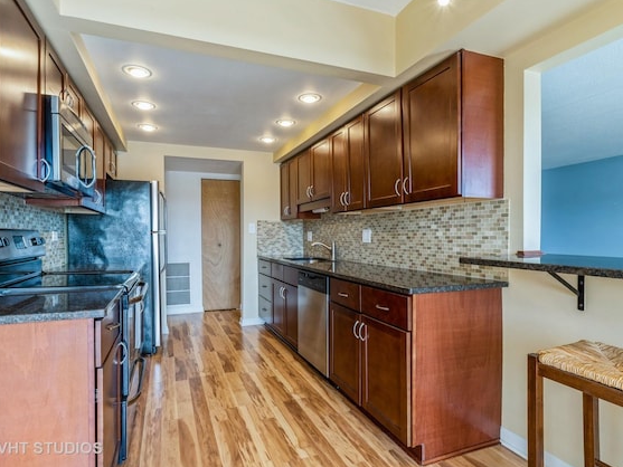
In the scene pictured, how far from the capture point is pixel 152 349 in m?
3.23

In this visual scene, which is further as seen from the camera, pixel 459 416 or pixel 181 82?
pixel 181 82

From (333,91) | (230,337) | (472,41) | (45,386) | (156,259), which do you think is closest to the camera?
(45,386)

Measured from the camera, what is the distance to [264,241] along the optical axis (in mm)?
4444

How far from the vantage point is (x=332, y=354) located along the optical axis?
99.5 inches

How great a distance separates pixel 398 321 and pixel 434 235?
809 mm

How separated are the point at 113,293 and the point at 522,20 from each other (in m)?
2.18

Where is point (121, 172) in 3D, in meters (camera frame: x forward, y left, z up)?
(3.86, 2.14, 0.68)

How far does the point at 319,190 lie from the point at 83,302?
236 cm

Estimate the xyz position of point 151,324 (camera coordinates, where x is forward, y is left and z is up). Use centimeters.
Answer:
(324, 151, -86)

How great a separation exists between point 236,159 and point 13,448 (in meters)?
3.58

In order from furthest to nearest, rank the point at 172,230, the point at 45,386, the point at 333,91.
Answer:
the point at 172,230, the point at 333,91, the point at 45,386

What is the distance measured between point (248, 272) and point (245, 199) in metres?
0.92

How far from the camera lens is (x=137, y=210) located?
10.4ft

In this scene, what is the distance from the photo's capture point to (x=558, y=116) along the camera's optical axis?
2.94 meters

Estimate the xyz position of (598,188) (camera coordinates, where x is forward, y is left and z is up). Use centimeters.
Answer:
(492, -394, 62)

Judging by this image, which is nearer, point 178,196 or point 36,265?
point 36,265

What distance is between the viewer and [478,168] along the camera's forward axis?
185 centimetres

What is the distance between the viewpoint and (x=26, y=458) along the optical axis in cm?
116

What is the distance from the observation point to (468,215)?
211cm

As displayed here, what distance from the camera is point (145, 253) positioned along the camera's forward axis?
3.15 meters

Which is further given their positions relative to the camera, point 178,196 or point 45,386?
point 178,196

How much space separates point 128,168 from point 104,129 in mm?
958
